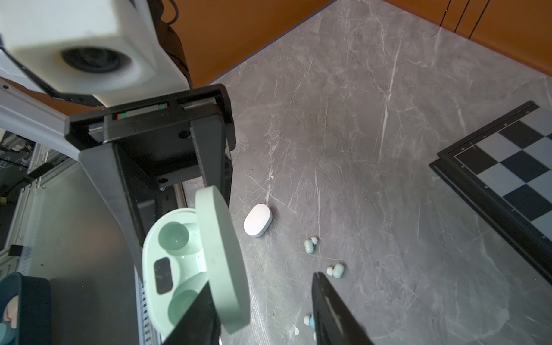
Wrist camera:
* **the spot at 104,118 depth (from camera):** 12.0 cm.
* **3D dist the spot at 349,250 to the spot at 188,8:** 66.9 cm.
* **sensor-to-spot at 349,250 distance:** 34.1 cm.
